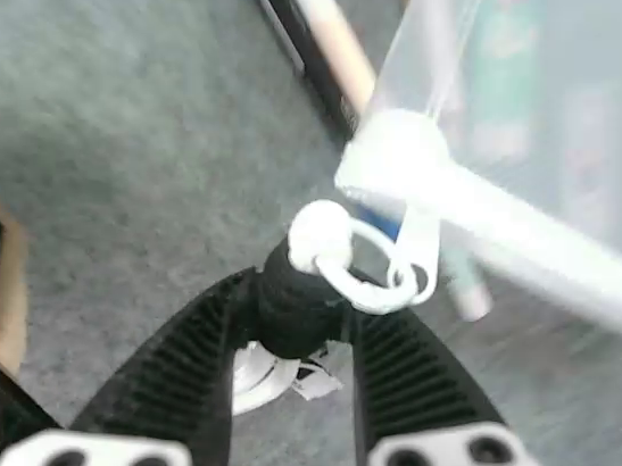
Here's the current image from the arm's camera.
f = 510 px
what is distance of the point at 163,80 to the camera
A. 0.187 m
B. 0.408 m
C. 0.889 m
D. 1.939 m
A

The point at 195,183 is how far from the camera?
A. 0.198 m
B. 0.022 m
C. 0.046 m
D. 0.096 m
A

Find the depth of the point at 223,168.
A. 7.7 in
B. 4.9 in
A

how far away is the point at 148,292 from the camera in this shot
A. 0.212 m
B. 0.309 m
A

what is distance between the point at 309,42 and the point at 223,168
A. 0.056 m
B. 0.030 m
A

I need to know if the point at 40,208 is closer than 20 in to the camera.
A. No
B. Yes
B

